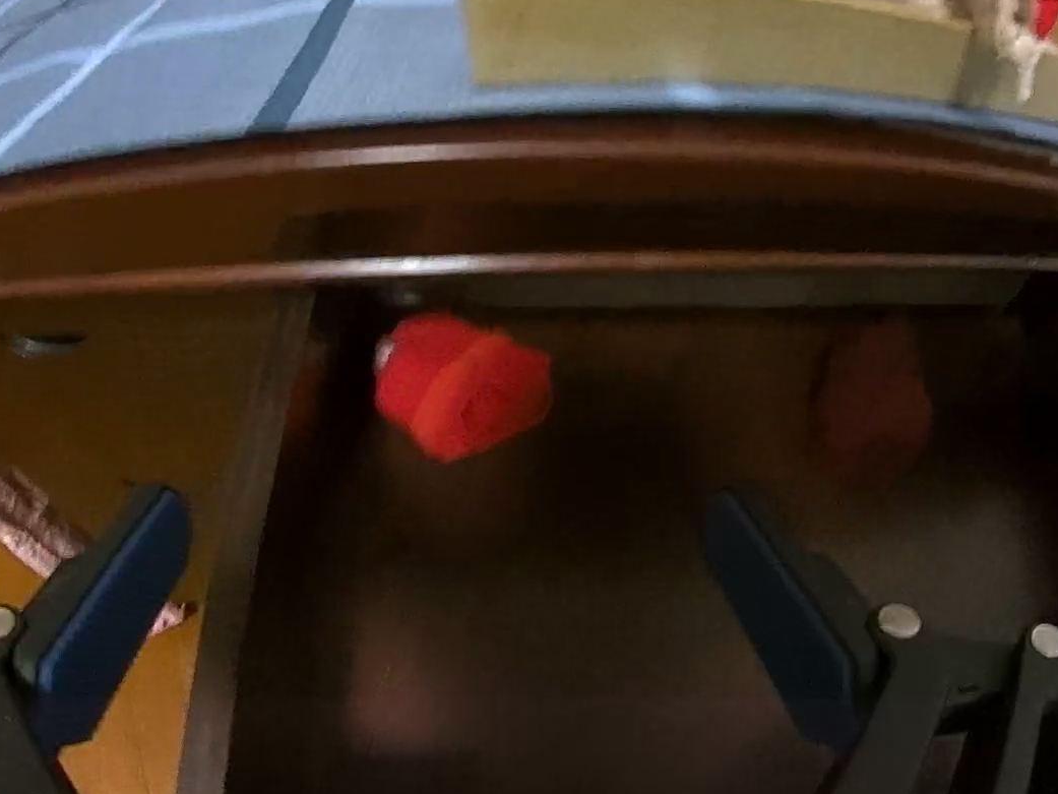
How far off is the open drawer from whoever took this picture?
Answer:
207 mm
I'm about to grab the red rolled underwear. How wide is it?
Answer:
71 mm
